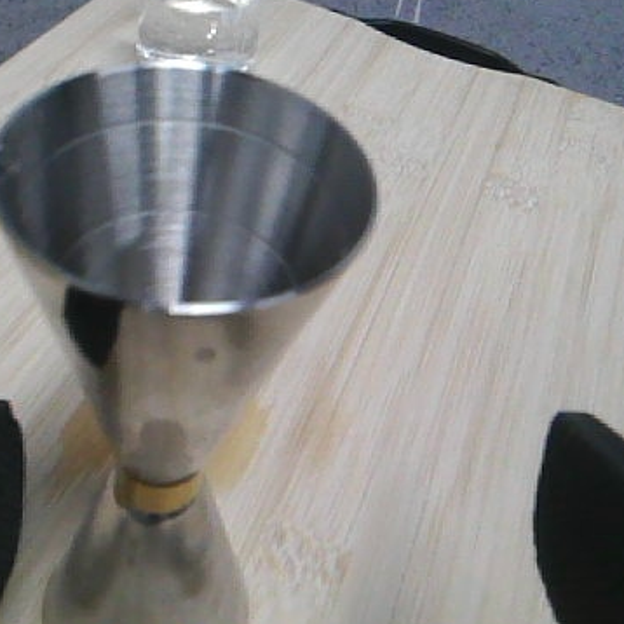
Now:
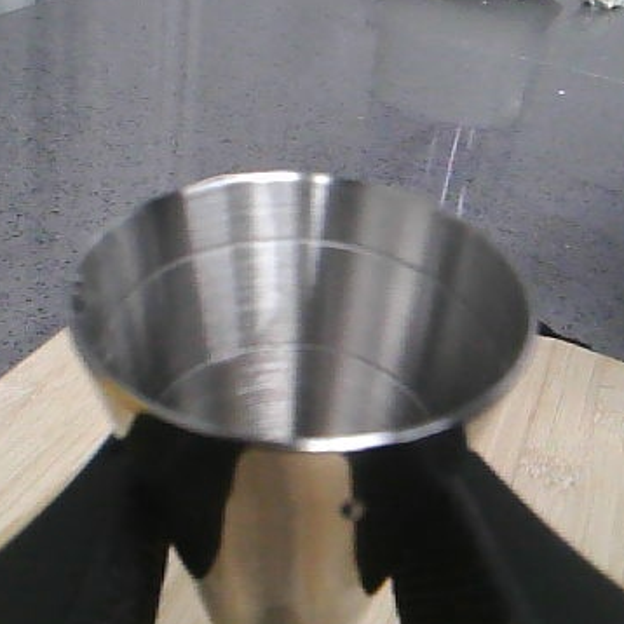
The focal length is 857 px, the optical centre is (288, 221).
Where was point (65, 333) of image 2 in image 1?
[13, 63]
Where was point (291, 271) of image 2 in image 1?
moved
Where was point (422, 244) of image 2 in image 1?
moved
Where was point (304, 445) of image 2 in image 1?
moved
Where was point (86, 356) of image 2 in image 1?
moved
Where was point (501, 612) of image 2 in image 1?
on the gripper
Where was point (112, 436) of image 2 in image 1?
on the gripper
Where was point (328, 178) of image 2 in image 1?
moved
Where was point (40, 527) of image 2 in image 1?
on the gripper
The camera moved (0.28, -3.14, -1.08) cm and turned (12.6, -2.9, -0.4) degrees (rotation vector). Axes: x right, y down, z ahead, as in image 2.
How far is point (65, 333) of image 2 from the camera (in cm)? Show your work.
Match in image 1: (13, 63)
Lens distortion: small
Without the rotation = (13, 63) rotated by (-12.6, 2.9, 0.4) degrees = (65, 252)
Parallax in y = 252 - 333 = -81 px
Pixels from centre = 252 - 221 = 31 px
Depth = (focal length * move down - pixels from centre * move ahead) / parallax = (857 * (-3.14) - 31 * (-1.08)) / (-81) = (-2690.98 - (-33.48)) / (-81) = -2657.5 / (-81) = 32.8 cm
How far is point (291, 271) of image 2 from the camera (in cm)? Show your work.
Match in image 1: it moved, so can't triangulate
Estimated depth: about 11.0 cm
